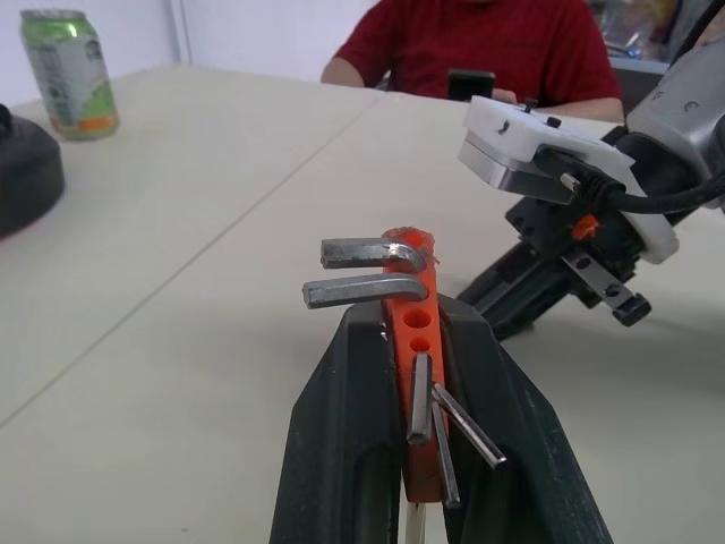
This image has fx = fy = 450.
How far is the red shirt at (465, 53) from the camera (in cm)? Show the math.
Actual size ≈ 53.6 cm
Edge pixels: (338, 53), (605, 53)
Size in the image = 605 - 338 = 267 px
Distance = focal length × actual size / size in the image = 450 × 53.6 / 267 = 90.3 cm
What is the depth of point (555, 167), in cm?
16.2
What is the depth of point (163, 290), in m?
0.267
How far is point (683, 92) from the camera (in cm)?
18.9
